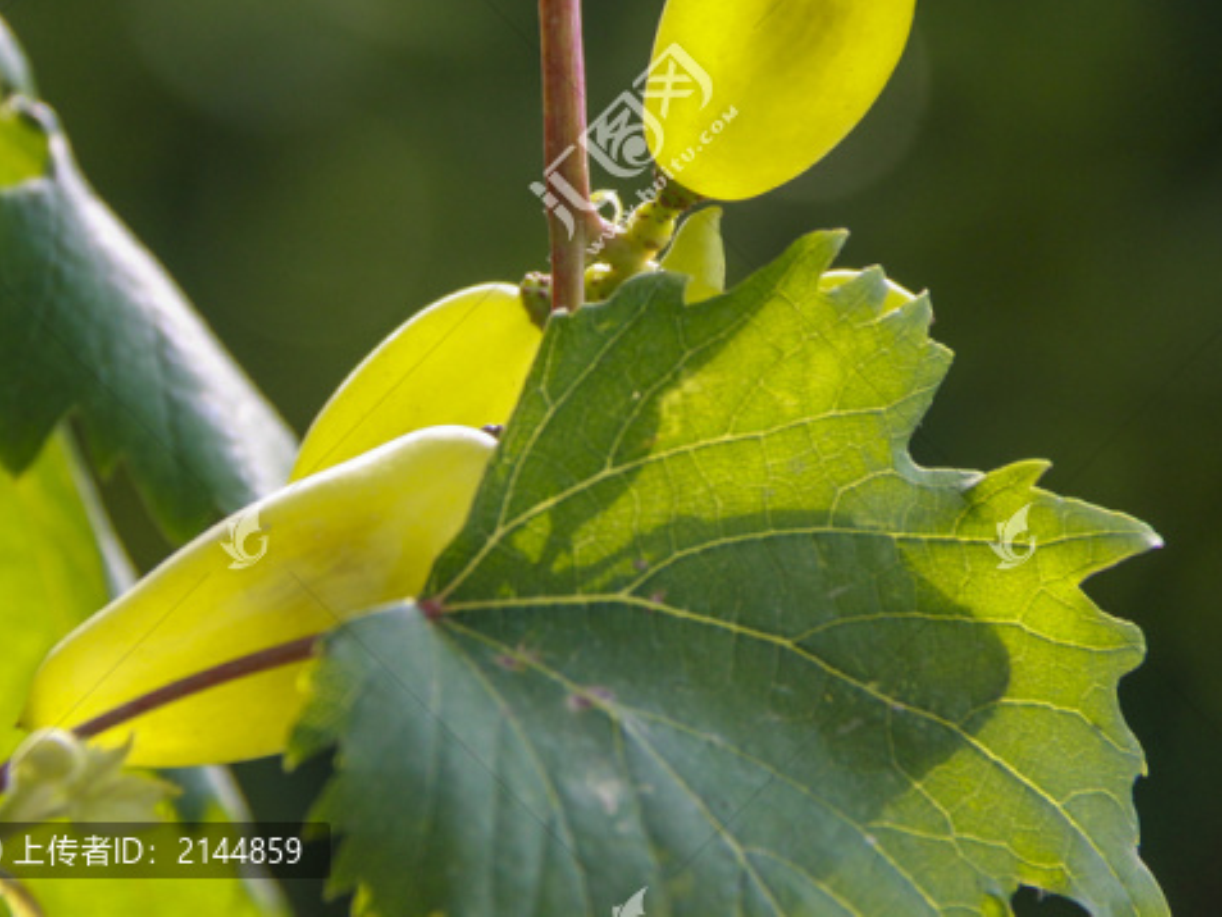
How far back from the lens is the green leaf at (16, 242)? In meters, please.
The camera is 0.253 meters from the green leaf at (16, 242).

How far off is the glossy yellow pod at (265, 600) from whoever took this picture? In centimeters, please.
About 19.6 centimeters from the camera.

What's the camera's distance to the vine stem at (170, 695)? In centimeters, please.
Maybe 19.6 centimeters.

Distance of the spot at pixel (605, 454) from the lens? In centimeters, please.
Roughly 20.1 centimeters from the viewpoint.

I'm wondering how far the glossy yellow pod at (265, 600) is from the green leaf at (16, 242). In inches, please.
They're about 2.7 inches apart.

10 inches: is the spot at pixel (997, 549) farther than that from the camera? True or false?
False

